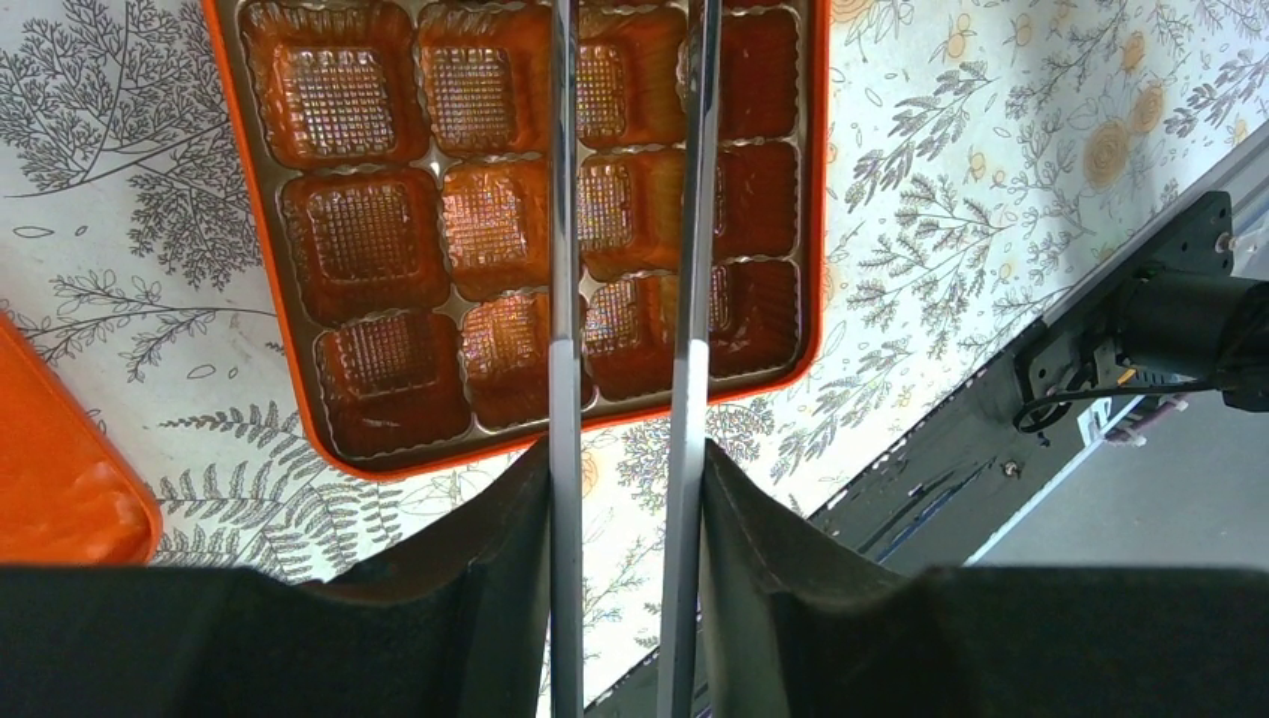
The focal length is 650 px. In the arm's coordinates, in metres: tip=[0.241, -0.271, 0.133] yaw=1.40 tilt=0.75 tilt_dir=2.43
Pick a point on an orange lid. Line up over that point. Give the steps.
Orange lid: at (60, 494)
Spot straight below the gripper: (520, 363)
Error right in the picture ≈ -0.146 m
Error up in the picture ≈ -0.037 m
Picture right, in the arm's axes = (cos(yaw), sin(yaw)) = (cos(1.40), sin(1.40)) = (0.170, 0.985)
Picture up, in the arm's axes = (-sin(yaw), cos(yaw)) = (-0.985, 0.170)
Move = error right × picture right + error up × picture up = -0.146 × (0.170, 0.985) + (-0.037) × (-0.985, 0.170) = (0.012, -0.150) m
New position = tip + move = (0.241, -0.271) + (0.012, -0.150) = (0.253, -0.421) m
Length of the move = √(0.012² + (-0.150)²) = 0.150 m
Lined up to begin with (within 0.02 m)? 0.150 ≥ 0.02, so no
